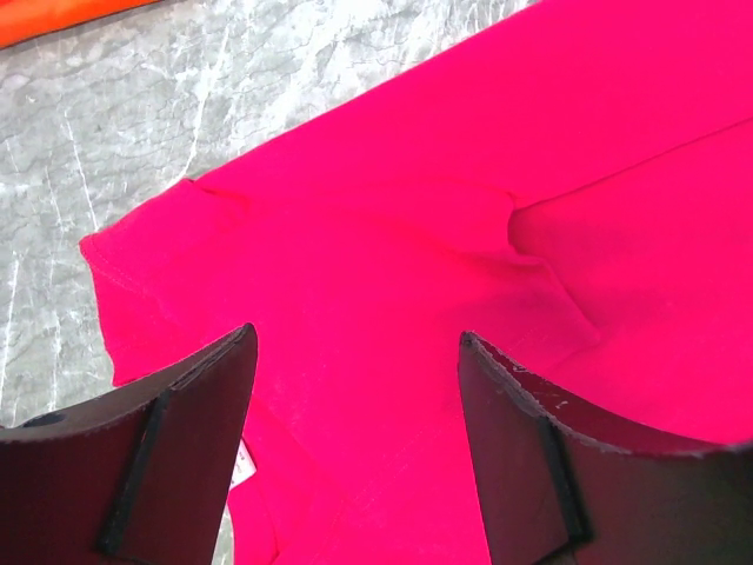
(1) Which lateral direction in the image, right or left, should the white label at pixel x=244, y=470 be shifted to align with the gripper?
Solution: right
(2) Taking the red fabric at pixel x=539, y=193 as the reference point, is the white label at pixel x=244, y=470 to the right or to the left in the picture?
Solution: left
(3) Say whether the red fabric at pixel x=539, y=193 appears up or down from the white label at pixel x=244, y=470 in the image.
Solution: up
